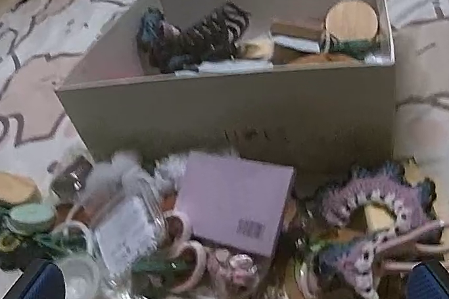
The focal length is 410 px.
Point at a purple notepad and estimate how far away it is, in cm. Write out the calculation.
Position in the image: (232, 200)
Edge pixels: (221, 246), (242, 159)
Apparent size = √((242 − 221)² + (246 − 159)²) = 89 px
Physical size ≈ 6.8 cm
Depth = focal length × physical size ÷ apparent size = 410 × 6.8 ÷ 89 = 31.3 cm
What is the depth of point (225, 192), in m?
0.31
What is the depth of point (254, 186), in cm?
29.9
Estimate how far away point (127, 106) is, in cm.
35.3
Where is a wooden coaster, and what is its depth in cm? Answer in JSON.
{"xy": [352, 19], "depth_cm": 48.2}
